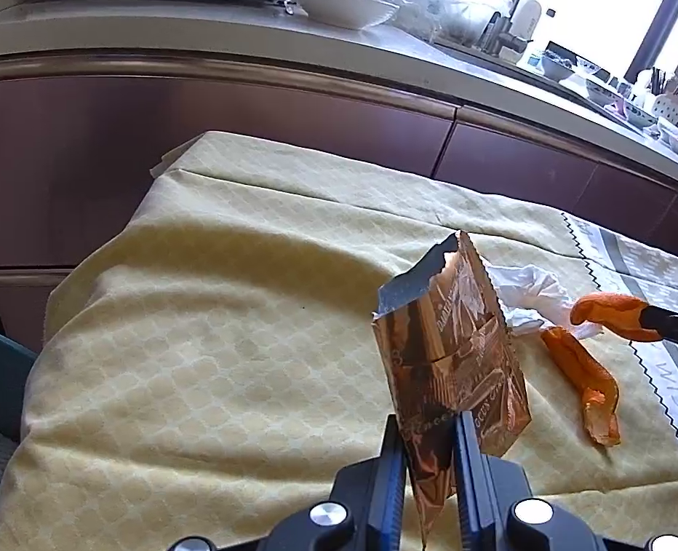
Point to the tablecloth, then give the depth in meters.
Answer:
(203, 367), 0.194 meters

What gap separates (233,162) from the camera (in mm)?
350

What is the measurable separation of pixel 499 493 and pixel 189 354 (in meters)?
0.157

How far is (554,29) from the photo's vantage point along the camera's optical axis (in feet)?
3.750

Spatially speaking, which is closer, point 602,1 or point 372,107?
point 372,107

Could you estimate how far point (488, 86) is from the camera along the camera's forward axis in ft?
1.961

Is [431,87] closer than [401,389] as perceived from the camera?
No

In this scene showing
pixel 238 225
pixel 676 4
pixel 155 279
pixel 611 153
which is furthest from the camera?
pixel 676 4

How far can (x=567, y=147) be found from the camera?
699mm

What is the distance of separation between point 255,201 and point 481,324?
21.5 cm

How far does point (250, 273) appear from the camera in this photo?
0.248m

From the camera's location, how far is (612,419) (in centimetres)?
20.9

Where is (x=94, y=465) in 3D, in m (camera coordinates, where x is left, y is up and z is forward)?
(0.097, -0.068, 0.142)

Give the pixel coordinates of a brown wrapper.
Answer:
[451, 352]

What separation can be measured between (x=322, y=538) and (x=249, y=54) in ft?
1.765

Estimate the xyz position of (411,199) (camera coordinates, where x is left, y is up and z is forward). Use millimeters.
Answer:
(-61, 65, 378)

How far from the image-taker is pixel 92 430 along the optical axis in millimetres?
152

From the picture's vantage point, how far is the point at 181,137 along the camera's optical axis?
0.542m

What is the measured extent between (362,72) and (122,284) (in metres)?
0.446
